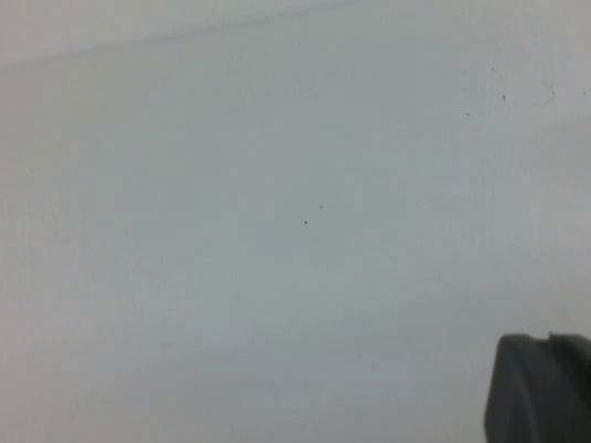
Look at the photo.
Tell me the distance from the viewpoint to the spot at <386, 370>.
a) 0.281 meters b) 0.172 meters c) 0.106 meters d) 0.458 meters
a)
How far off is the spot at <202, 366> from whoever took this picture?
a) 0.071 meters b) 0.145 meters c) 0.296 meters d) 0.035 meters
c)
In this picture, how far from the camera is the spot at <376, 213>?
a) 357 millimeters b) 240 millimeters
a)
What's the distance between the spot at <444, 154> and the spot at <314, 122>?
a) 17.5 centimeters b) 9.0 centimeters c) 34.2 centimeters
b)
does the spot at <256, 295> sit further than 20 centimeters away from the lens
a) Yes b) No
a)
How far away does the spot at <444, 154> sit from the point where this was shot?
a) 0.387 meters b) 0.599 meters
a)
